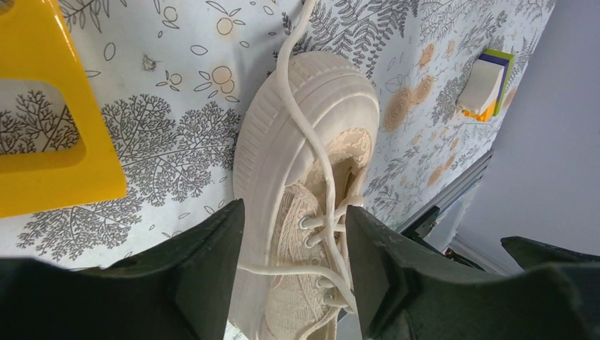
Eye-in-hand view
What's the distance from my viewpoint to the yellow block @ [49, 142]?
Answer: 0.126 m.
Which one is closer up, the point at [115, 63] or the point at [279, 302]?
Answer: Looks like the point at [115, 63].
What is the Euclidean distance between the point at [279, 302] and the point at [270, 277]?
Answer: My estimate is 0.022 m.
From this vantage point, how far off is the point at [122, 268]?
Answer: Roughly 0.069 m.
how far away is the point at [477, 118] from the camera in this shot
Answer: The point at [477, 118] sits about 0.405 m away.
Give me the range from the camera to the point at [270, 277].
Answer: Estimated at 0.209 m.
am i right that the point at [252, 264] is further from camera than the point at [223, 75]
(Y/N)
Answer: Y
